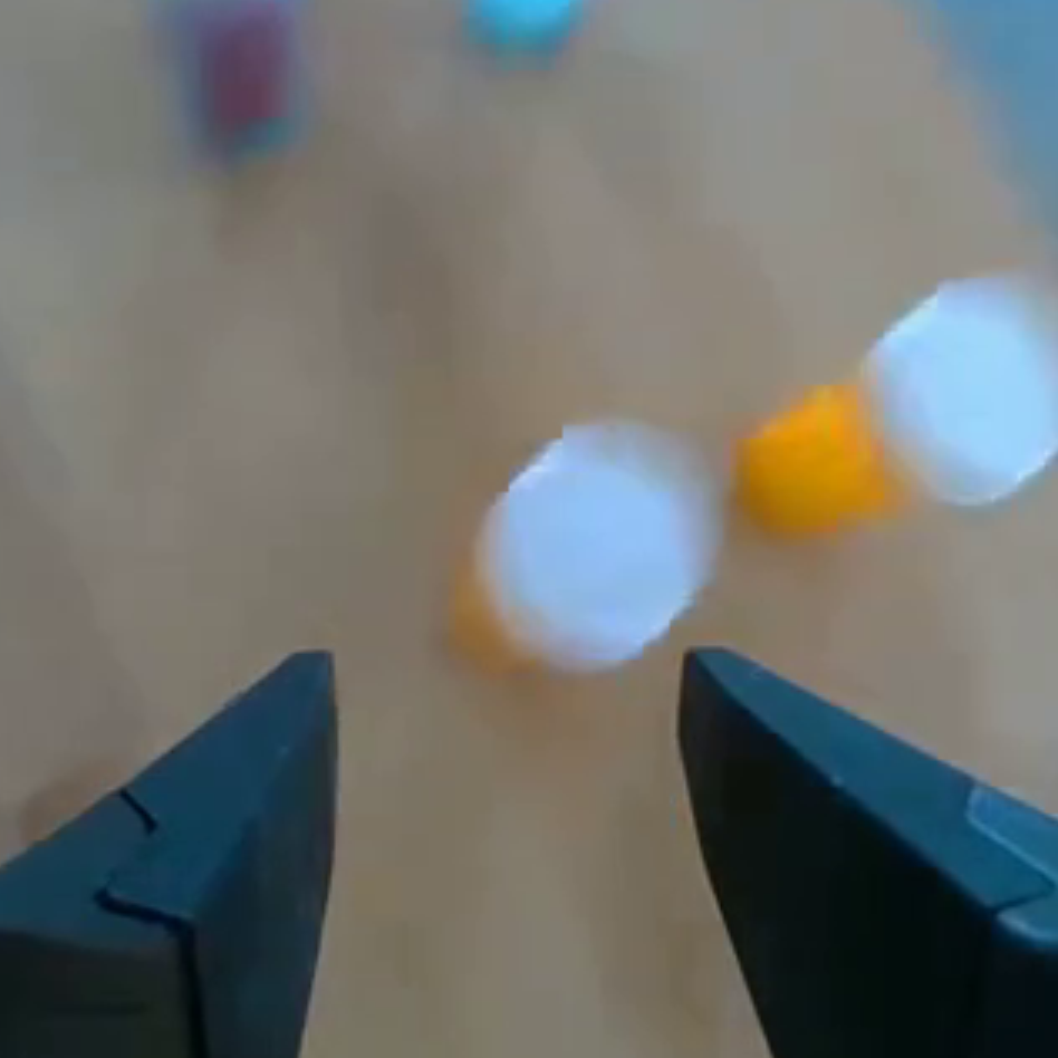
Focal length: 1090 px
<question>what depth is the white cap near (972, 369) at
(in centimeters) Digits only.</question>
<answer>14.1</answer>
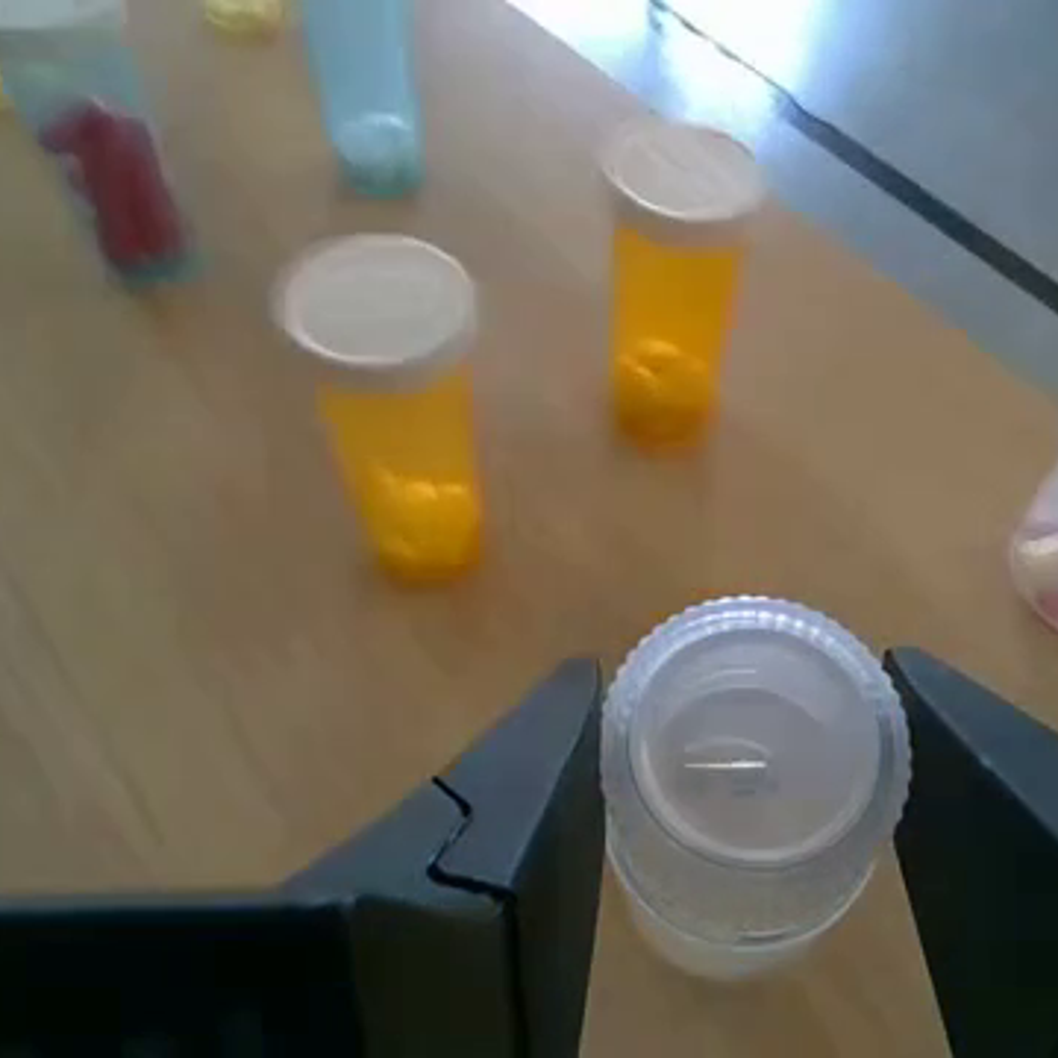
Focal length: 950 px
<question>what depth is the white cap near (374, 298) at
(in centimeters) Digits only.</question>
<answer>13.3</answer>
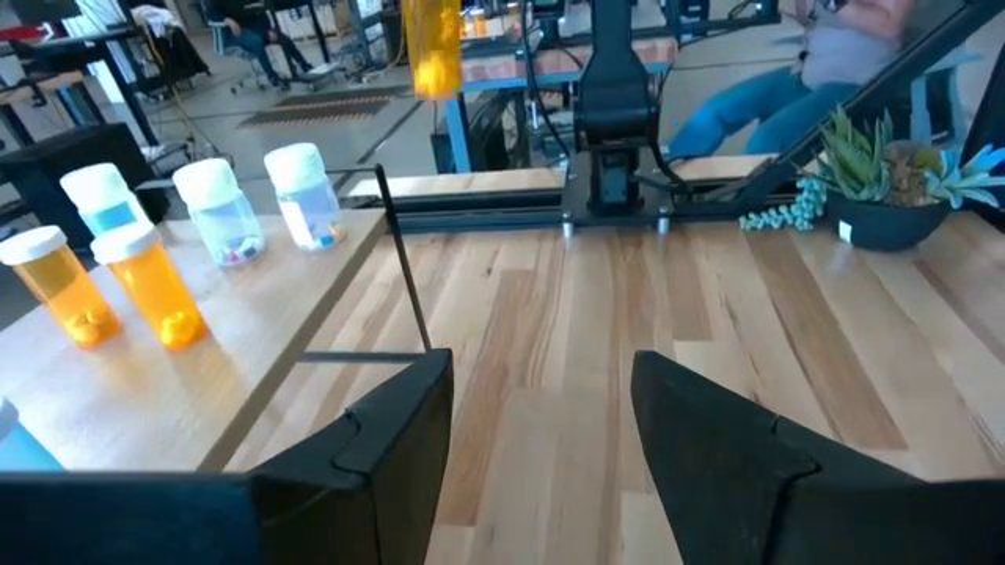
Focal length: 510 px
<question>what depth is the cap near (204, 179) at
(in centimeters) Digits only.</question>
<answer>30.2</answer>
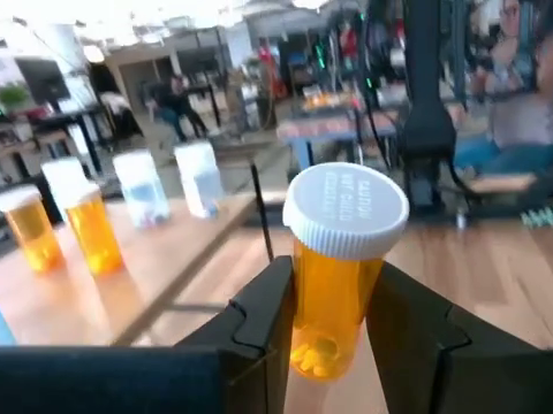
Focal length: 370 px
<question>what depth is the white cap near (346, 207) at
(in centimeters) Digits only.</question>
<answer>8.0</answer>
